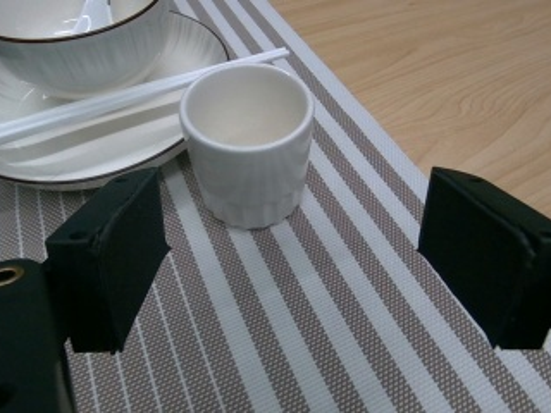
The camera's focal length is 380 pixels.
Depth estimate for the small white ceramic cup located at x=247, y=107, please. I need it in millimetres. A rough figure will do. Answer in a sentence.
The depth at the small white ceramic cup located at x=247, y=107 is 211 millimeters.
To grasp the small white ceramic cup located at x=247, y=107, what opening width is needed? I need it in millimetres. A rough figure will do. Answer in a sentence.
The small white ceramic cup located at x=247, y=107 has a width of 56 millimeters.
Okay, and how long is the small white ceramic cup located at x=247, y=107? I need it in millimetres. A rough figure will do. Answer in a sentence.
The overall length of the small white ceramic cup located at x=247, y=107 works out to 87 millimeters.
